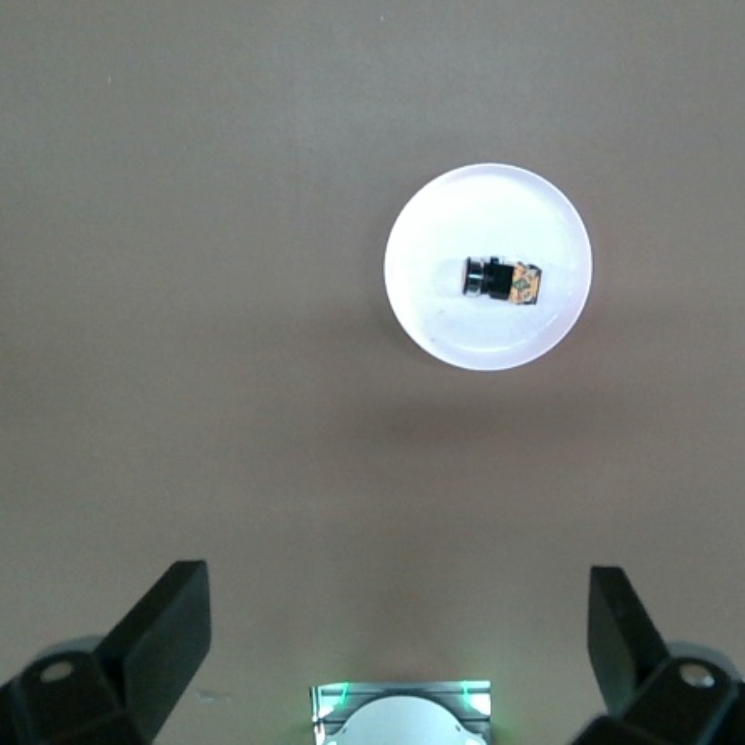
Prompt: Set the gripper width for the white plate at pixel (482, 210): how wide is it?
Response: Approximately 18.5 centimetres.

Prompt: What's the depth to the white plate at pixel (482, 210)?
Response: Depth: 58.0 centimetres.

